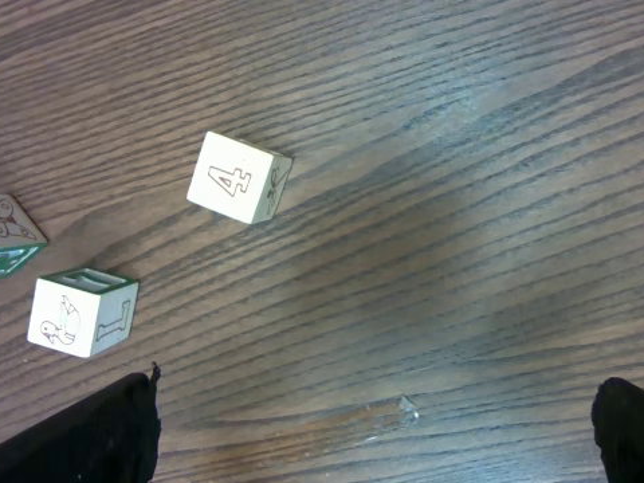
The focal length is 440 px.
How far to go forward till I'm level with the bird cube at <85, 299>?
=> 8.9cm
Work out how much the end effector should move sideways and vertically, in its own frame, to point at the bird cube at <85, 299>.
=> 13.3cm left, 3.2cm down
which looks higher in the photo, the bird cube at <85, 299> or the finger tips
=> the bird cube at <85, 299>
